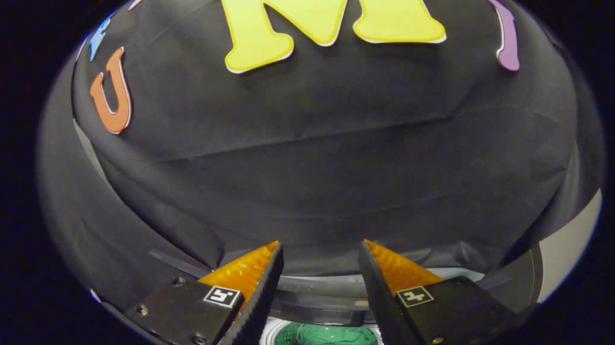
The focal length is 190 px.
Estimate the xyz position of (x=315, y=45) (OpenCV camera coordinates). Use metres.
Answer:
(0.007, -0.228, 0.237)

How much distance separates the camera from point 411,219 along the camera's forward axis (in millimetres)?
462

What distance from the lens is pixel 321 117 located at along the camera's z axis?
1.067 feet

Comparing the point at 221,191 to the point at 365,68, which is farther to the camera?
the point at 221,191

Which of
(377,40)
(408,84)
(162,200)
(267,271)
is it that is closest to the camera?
(267,271)

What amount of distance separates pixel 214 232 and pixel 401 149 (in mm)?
668

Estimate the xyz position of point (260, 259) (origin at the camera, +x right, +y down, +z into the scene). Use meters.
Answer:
(-0.034, 0.070, 0.120)

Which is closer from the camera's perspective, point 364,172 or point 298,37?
point 298,37

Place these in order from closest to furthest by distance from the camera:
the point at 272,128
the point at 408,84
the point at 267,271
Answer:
the point at 267,271 → the point at 408,84 → the point at 272,128

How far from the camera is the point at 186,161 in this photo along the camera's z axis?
1.383 ft

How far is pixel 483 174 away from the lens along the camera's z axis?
1.160ft

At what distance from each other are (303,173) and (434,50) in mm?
389

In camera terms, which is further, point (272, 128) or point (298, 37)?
point (272, 128)

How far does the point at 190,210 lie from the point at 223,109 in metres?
0.436

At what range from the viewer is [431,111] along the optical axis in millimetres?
288

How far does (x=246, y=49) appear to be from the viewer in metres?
0.242

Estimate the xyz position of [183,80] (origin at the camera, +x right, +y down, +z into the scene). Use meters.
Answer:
(-0.258, -0.211, 0.282)

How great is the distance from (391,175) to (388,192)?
5.4 cm

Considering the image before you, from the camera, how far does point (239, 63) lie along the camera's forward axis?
0.261m

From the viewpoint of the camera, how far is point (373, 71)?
0.257 metres

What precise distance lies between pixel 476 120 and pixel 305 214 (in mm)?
494

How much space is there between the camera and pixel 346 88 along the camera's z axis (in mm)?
285

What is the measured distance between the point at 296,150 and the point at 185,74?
0.998 ft
